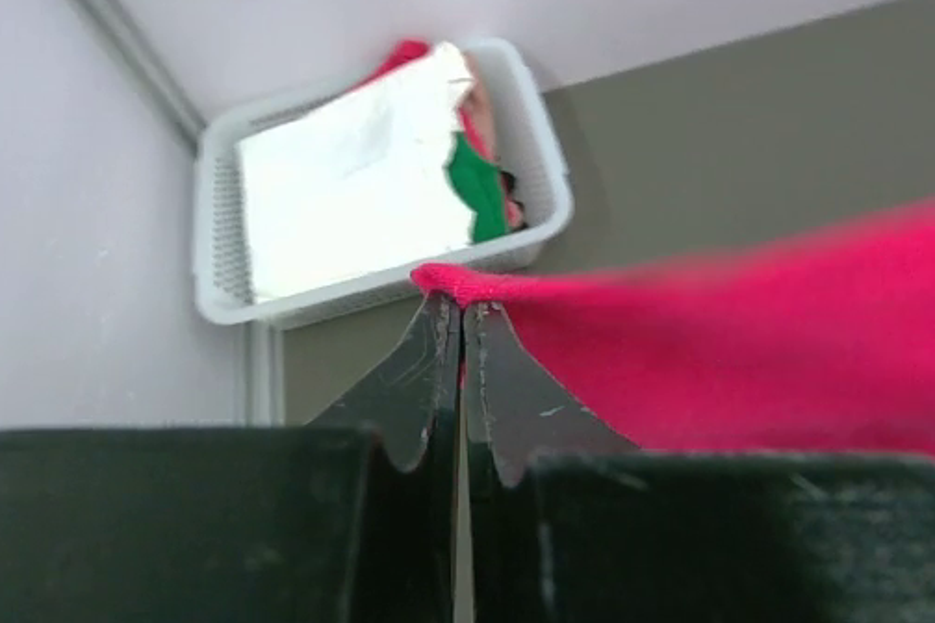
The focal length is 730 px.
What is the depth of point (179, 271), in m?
0.701
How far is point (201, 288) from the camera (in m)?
0.661
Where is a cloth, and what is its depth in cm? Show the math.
Pixel: (347, 193)
Endpoints: (245, 202), (455, 145)
Span in pixels = sqrt((455 - 245)^2 + (202 - 145)^2) = 218 px
Real span ≈ 22.3 cm
Distance = focal length * real span / span in pixels = 730 * 22.3 / 218 = 74.7 cm
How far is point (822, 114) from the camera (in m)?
0.754
